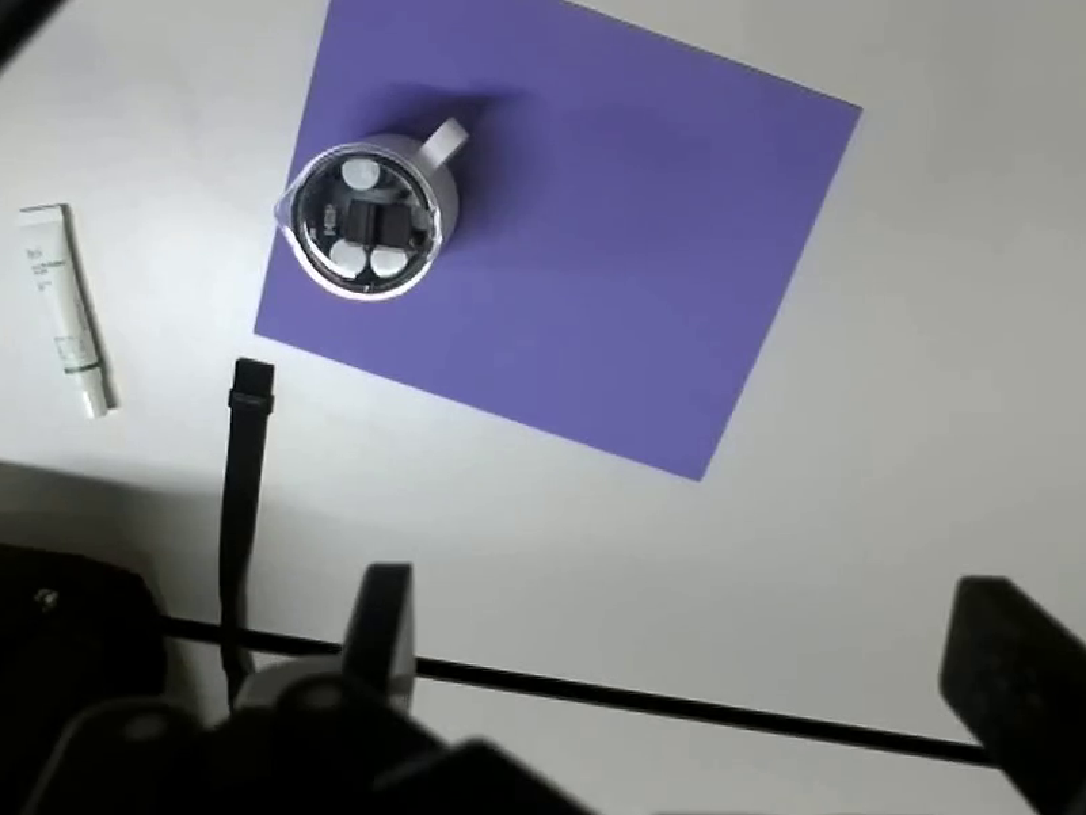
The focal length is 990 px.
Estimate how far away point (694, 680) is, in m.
0.77
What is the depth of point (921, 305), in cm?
64.4
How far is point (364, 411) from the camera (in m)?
0.70
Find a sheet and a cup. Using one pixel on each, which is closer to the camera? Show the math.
Sheet: pixel (628, 256), depth ≈ 64.4 cm
Cup: pixel (439, 224), depth ≈ 54.6 cm
Comparison: 54.6 < 64.4
Closer: cup
